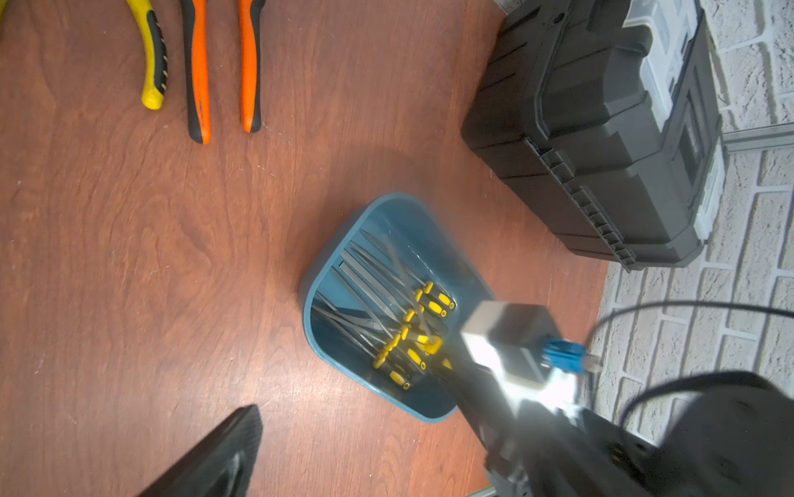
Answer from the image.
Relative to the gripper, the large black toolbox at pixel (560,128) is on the right.
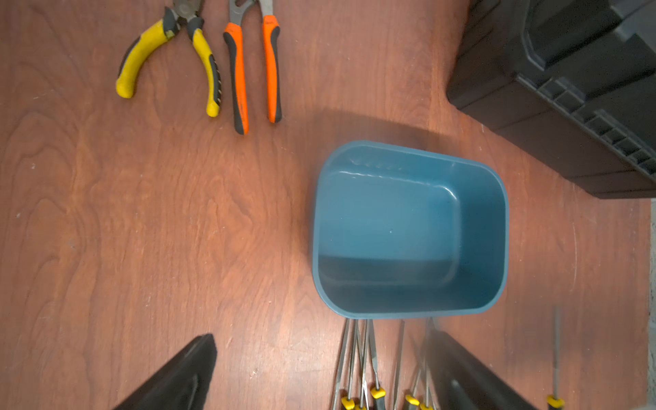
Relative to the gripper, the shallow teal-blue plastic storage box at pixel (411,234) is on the right.
